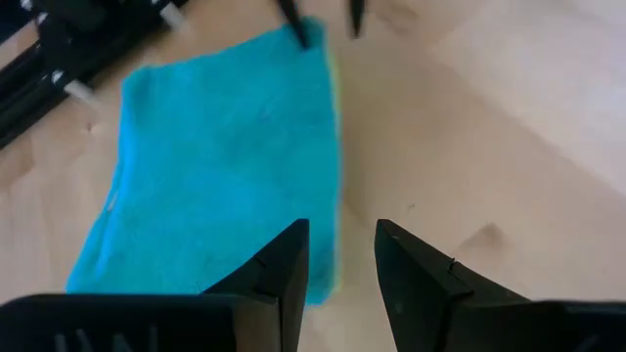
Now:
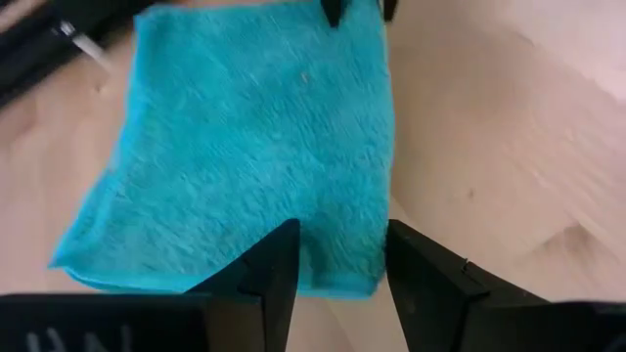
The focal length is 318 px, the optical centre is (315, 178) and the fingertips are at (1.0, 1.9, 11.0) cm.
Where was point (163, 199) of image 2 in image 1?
[157, 233]
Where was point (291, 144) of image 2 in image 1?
[262, 178]
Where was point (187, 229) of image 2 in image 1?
[177, 258]
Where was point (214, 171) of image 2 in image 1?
[199, 205]
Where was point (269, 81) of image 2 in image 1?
[239, 121]
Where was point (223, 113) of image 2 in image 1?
[203, 153]
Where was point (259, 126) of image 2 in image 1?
[234, 164]
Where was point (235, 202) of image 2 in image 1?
[216, 233]
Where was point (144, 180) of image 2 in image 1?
[139, 216]
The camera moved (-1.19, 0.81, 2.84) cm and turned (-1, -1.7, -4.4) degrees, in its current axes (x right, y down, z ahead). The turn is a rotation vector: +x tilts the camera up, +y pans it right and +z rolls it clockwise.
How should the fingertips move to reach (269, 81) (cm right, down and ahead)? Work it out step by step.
In image 1: (239, 121)
Lens distortion: small
Corrected for the turn = (239, 121) rotated by (1, 1.7, 4.4) degrees = (253, 110)
Parallax in y = 110 - 81 = 29 px
Pixels from centre = 110 - 178 = -68 px
Depth = (focal length · move down - pixels from centre · move ahead) / parallax = (318 · 0.81 - (-68) · 2.84) / 29 = (257.58 - (-193.12)) / 29 = 450.7 / 29 = 15.5 cm
Right of the camera = (x - centre x) · depth / focal length = (269 - 315) · 15.5 / 318 = -2.2 cm
Down from the camera = (y - centre y) · depth / focal length = (81 - 178) · 15.5 / 318 = -4.7 cm
Offset = (right, down, depth) - fingertips = (-2.2, -4.7, 15.5) - (1.0, 1.9, 11.0) = (-3.2, -6.6, 4.5) cm
Is that point where the fingertips would close? no
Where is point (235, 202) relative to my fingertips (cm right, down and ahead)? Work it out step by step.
In image 1: (216, 233)
Lens distortion: small, but the point shifts too little to triangulate reliably
Depth ≈ 12.8 cm
Right of the camera = (x - centre x) · depth / focal length = (235 - 315) · 12.8 / 318 = -3.2 cm
Down from the camera = (y - centre y) · depth / focal length = (202 - 178) · 12.8 / 318 = 1.0 cm
Offset = (right, down, depth) - fingertips = (-3.2, 1.0, 12.8) - (1.0, 1.9, 11.0) = (-4.2, -0.9, 1.8) cm
Is that point where the fingertips would close? no
